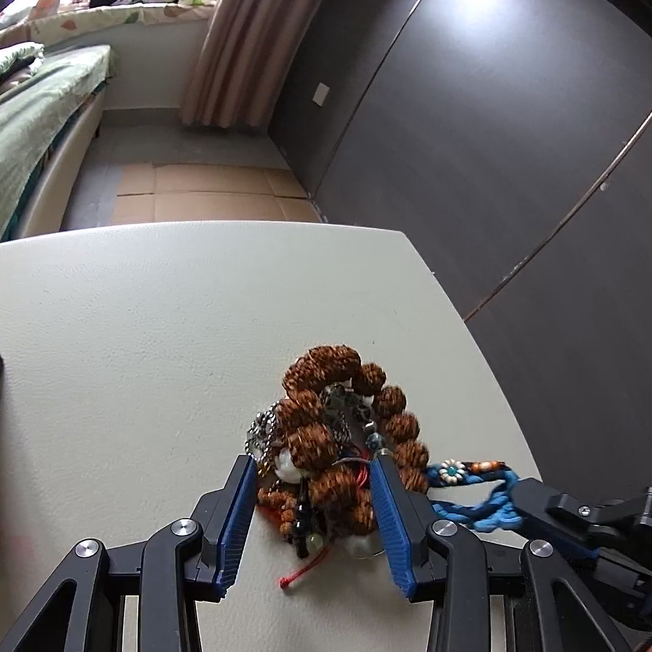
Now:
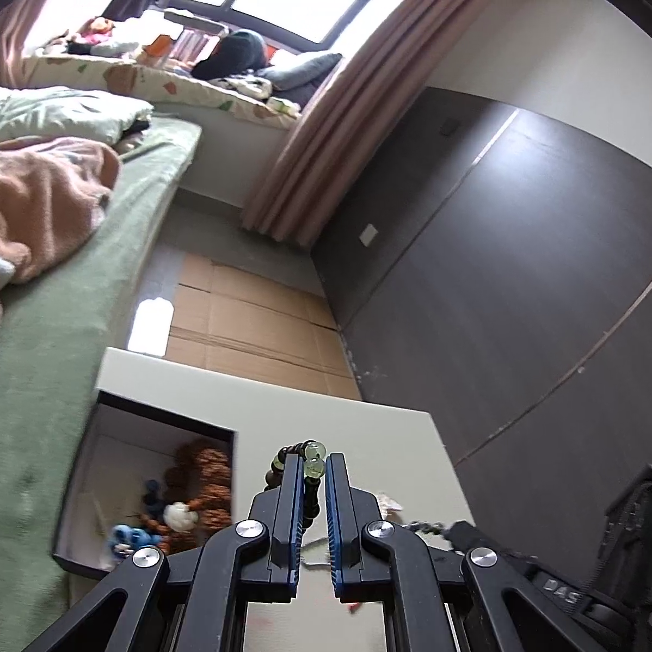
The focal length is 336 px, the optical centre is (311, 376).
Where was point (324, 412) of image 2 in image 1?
[207, 241]
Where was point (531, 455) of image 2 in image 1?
[560, 298]
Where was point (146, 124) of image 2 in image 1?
[33, 59]
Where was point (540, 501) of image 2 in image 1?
[580, 358]
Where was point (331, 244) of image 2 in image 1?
[286, 116]
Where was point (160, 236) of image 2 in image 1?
[88, 158]
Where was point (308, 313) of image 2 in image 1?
[271, 188]
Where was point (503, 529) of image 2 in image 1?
[538, 398]
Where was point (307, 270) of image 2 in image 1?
[265, 148]
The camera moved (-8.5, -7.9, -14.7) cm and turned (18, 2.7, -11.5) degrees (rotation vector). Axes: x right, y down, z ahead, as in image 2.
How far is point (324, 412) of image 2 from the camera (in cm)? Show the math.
Match in image 1: (207, 241)
Lens distortion: too large to triangulate
Depth by eye ≈ 38.0 cm
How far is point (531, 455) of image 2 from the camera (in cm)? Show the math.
Match in image 1: (560, 298)
Lens distortion: too large to triangulate
Depth by eye ≈ 61.7 cm
